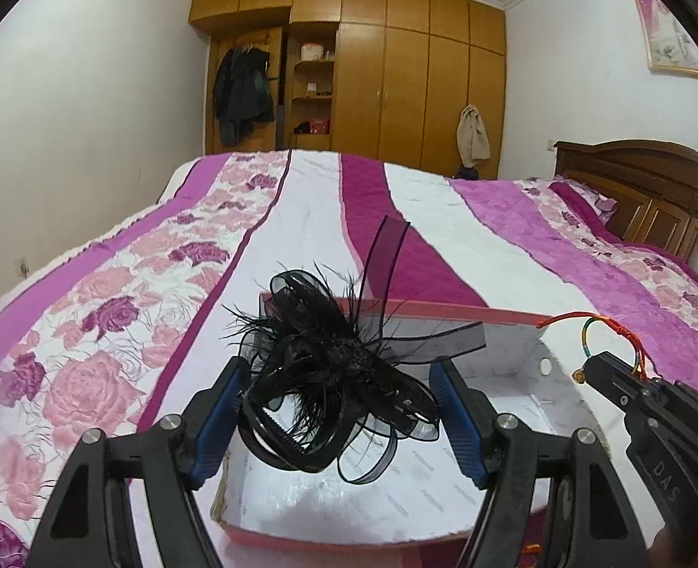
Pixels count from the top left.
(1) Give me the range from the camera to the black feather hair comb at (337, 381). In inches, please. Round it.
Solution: Its depth is about 3 inches.
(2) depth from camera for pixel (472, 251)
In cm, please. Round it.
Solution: It's roughly 62 centimeters from the lens.
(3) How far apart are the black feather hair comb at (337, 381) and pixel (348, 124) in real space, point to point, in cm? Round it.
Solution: Around 253 centimeters, point to point.
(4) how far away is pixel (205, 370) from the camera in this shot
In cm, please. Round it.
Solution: It's roughly 24 centimeters from the lens.
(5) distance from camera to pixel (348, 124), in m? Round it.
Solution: 2.23 meters from the camera.
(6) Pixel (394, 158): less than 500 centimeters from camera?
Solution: Yes.
